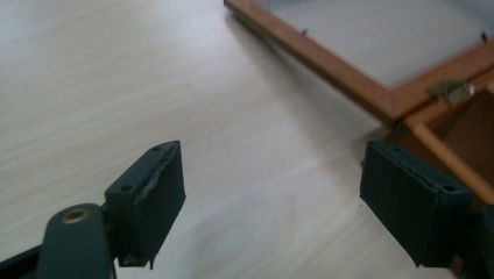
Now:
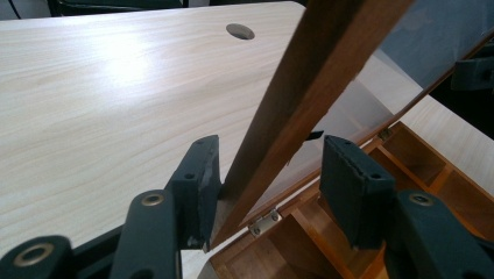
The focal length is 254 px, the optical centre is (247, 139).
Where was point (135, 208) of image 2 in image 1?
on the gripper
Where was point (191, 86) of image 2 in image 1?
out of view
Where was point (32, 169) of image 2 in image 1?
[186, 57]
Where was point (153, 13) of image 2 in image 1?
out of view
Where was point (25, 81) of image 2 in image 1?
out of view
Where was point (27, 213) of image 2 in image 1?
[190, 90]
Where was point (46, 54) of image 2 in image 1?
out of view
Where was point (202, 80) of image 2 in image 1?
out of view
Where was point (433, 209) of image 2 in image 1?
on the gripper
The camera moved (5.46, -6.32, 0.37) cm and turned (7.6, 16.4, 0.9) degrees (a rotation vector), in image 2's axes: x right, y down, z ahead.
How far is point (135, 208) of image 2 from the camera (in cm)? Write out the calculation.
Same point in image 1: it moves with the camera, so can't triangulate
Estimated depth ≈ 6.4 cm
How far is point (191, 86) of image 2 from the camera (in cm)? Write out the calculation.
Same point in image 1: out of view, so can't triangulate
Estimated depth ≈ 30.4 cm
